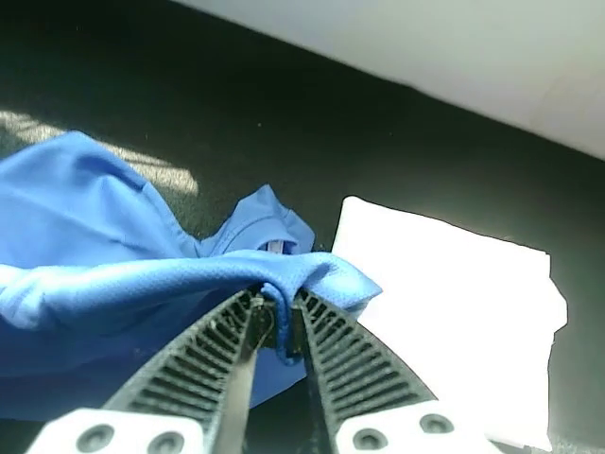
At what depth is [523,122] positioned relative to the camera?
1.497ft

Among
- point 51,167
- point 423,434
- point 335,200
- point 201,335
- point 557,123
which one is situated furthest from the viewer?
point 557,123

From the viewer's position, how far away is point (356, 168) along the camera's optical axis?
0.37 metres

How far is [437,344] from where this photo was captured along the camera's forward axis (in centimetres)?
28.9

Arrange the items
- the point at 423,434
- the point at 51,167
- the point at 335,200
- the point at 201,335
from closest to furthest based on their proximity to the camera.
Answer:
1. the point at 423,434
2. the point at 201,335
3. the point at 51,167
4. the point at 335,200

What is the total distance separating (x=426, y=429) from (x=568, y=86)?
443mm

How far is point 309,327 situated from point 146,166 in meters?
0.25

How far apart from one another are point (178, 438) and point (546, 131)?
1.636 feet

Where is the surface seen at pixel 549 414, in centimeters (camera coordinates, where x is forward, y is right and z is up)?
(30.5, 17.8, -13.7)

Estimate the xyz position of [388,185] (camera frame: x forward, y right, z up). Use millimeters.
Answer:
(364, 76, 30)

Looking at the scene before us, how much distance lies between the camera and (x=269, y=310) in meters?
0.13

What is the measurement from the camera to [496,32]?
0.38 metres

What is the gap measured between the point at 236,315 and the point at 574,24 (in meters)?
0.40

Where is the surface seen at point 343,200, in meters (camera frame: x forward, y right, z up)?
(0.346, 0.036, 0.017)

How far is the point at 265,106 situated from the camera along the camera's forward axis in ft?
1.22

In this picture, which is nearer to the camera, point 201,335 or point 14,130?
point 201,335

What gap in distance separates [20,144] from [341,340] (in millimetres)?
296

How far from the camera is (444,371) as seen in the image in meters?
0.28

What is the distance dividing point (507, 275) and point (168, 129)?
0.29m

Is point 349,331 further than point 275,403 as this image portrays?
No

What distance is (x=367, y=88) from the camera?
1.359 feet

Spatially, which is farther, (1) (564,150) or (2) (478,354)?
(1) (564,150)

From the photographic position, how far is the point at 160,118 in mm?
341
